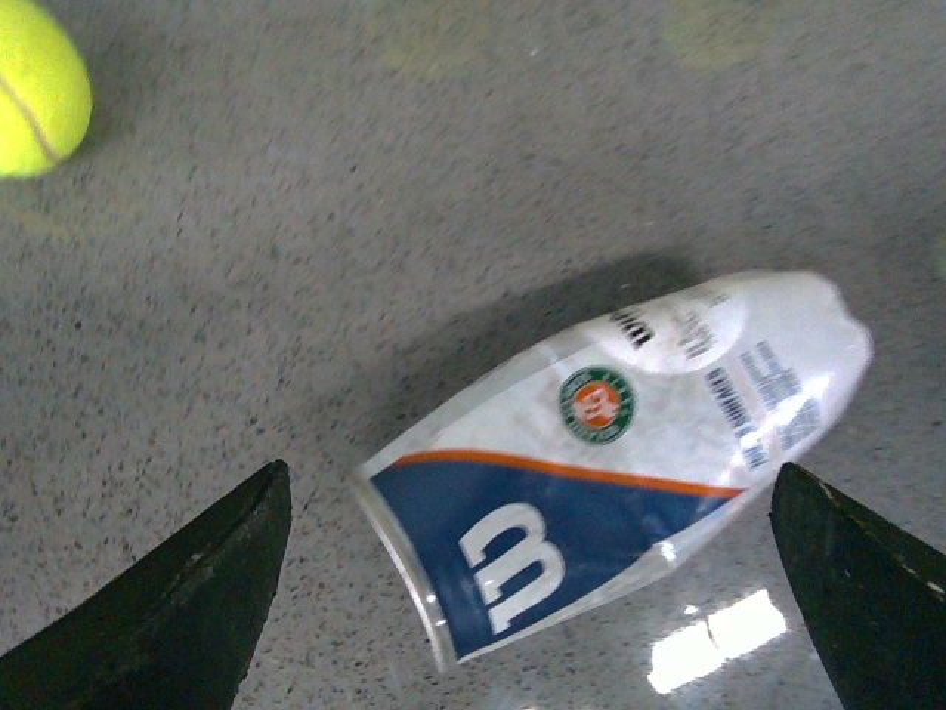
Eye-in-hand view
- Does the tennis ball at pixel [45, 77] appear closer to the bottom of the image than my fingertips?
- No.
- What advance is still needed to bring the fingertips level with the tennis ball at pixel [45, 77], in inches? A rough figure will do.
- About 6 inches.
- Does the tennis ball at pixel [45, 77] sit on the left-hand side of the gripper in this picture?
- Yes.
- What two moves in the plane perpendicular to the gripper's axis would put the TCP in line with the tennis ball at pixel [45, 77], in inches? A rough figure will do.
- Left: 6 inches, then up: 2 inches.
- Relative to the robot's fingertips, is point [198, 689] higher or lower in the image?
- Lower.
